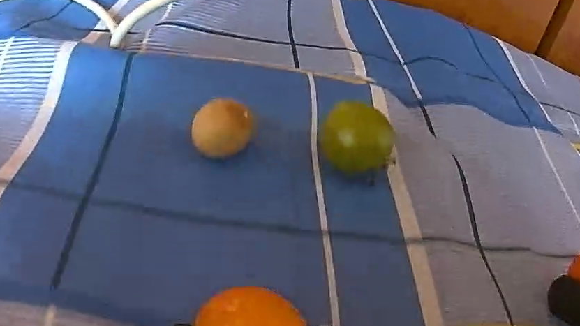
(1) Imagine showing someone this image flipped left-to-right; which object would they see farther left, the green round fruit at pixel (357, 138) or the brown kiwi?
Solution: the green round fruit
(2) Drawing a vertical divider line midway between the brown kiwi and the green round fruit at pixel (357, 138), which side of it is the brown kiwi on, right or left?
Solution: left
